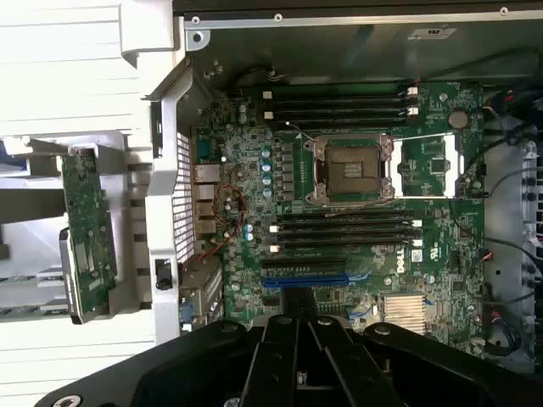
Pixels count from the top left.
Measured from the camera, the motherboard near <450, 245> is 14.1 inches away.
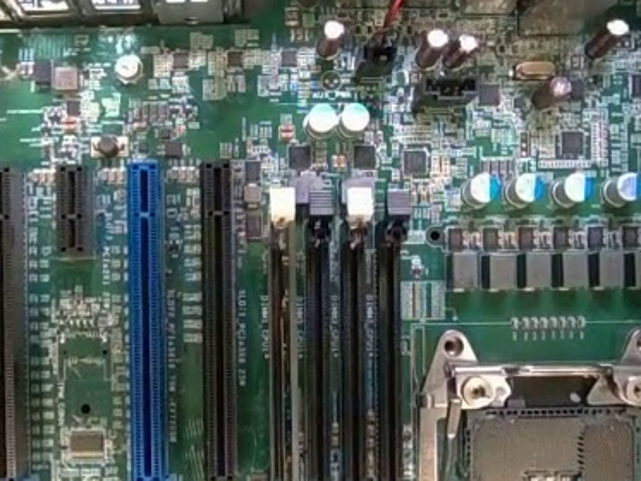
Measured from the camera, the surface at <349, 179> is 7.9 inches away.
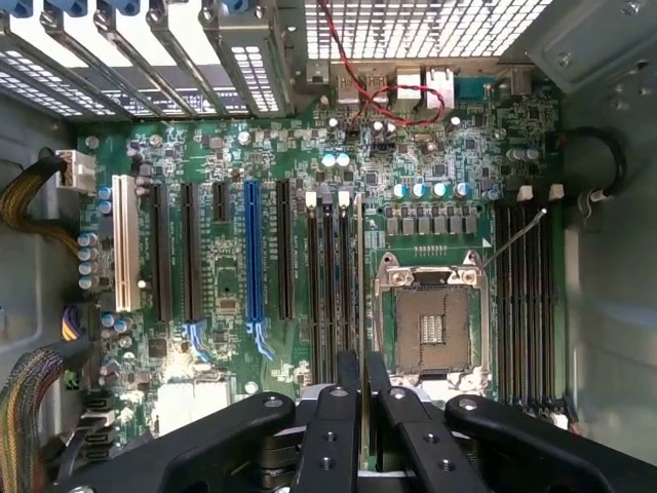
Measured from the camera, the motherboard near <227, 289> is 10.6 inches away.
